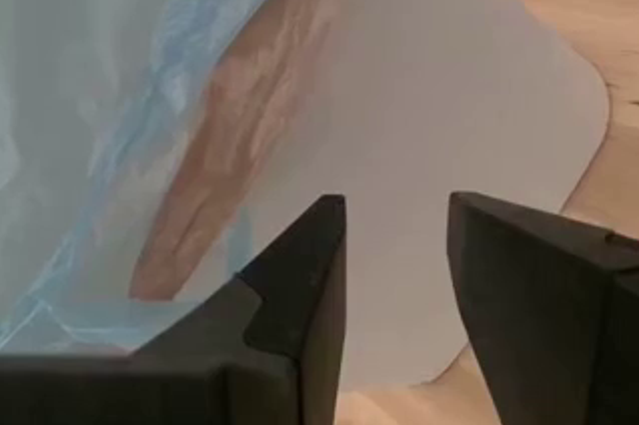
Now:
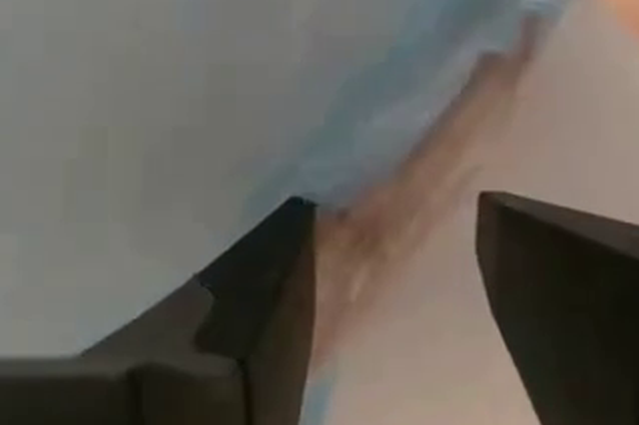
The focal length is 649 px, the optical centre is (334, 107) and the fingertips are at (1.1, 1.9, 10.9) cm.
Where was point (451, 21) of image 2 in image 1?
out of view
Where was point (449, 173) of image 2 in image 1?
[303, 26]
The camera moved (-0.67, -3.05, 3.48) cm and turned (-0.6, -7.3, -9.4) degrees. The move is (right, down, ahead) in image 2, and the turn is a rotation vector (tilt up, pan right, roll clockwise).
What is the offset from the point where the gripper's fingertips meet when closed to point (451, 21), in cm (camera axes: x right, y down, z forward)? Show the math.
In image 1: out of view, so can't triangulate
Depth ~ 9.8 cm
Right of the camera = (x - centre x) * depth / focal length = (451 - 334) * 9.8 / 649 = 1.8 cm
Down from the camera = (y - centre y) * depth / focal length = (21 - 107) * 9.8 / 649 = -1.3 cm
Offset = (right, down, depth) - fingertips = (1.8, -1.3, 9.8) - (1.1, 1.9, 10.9) = (0.7, -3.2, -1.1) cm
Between the fingers? no
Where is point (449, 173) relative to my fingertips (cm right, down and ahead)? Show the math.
In image 1: (303, 26)
Lens distortion: small
Corrected for the turn = (303, 26) rotated by (0.6, 7.3, 9.4) degrees = (400, 22)
Disparity in y = 22 - 173 = -151 px
Pixels from centre = 22 - 107 = -85 px
Depth = (focal length * move down - pixels from centre * move ahead) / disparity = (649 * (-3.05) - (-85) * 3.48) / (-151) = (-1979.45 - (-295.8)) / (-151) = -1683.65 / (-151) = 11.2 cm
Right of the camera = (x - centre x) * depth / focal length = (449 - 334) * 11.2 / 649 = 2.0 cm
Down from the camera = (y - centre y) * depth / focal length = (173 - 107) * 11.2 / 649 = 1.1 cm
Offset = (right, down, depth) - fingertips = (2.0, 1.1, 11.2) - (1.1, 1.9, 10.9) = (0.9, -0.8, 0.3) cm
Between the fingers? yes
